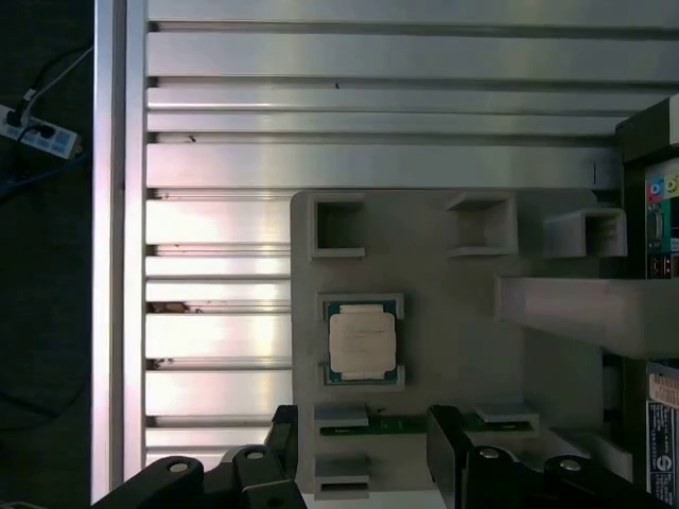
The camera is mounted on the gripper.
Input: depth of the surface at 554,266
Roughly is fine. Tell me briefly.
Output: About 292 millimetres.
Input: Camera distance of the surface at 301,30? Roughly is fine. Tell me briefly.
Output: Depth: 298 millimetres.
Input: I'd like the distance from the camera to the surface at 71,134. Roughly is fine. Tell me briefly.
Output: Approximately 1090 millimetres.
Input: From this vantage point, how far off is the surface at 412,46? Roughly is fine. Tell me briefly.
Output: I'd say 299 millimetres.
Input: Along the viewing direction, how far away is the surface at 164,268? Roughly is fine. Tell me briefly.
Output: I'd estimate 293 millimetres.
